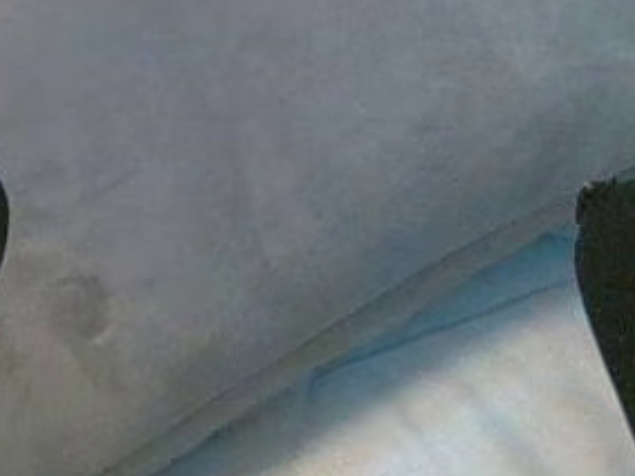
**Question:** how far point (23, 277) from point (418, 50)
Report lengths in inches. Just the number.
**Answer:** 4.4

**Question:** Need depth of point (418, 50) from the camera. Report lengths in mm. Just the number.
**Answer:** 229

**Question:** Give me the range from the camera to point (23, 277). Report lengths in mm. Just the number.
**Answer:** 212

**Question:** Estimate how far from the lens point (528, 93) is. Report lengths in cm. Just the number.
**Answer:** 23.4

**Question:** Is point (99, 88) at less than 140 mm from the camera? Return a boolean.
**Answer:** False

